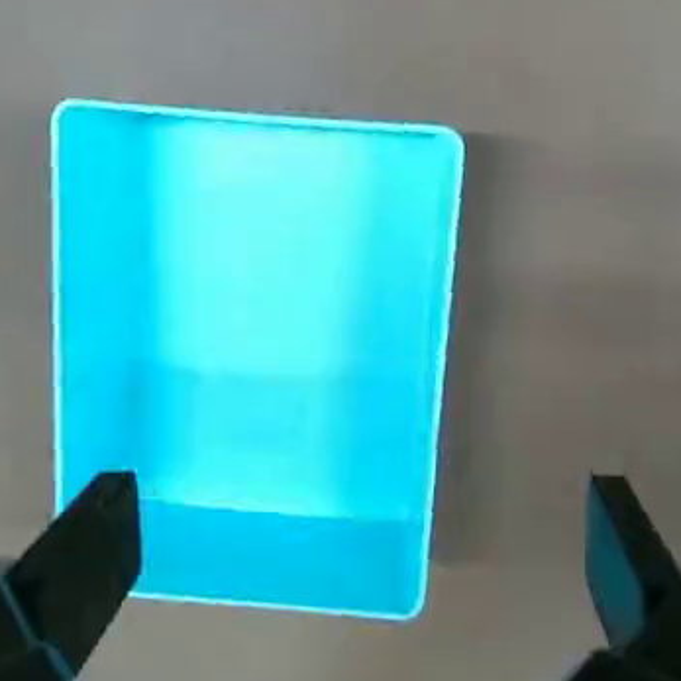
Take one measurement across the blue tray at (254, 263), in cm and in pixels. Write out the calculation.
True size ≈ 33.2 cm
Edges: (223, 601), (259, 116)
Size in pixels = sqrt((259 - 223)^2 + (601 - 116)^2) = 486 px
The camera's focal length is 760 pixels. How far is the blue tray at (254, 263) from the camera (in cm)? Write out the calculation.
Distance from the camera = focal length * true size / size in pixels = 760 * 33.2 / 486 = 51.9 cm
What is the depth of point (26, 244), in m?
0.562
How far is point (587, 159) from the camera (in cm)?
54.3
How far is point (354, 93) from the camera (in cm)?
53.8
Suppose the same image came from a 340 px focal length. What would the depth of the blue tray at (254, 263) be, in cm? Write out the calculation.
Distance from the camera = focal length * true size / size in pixels = 340 * 33.2 / 486 = 23.2 cm
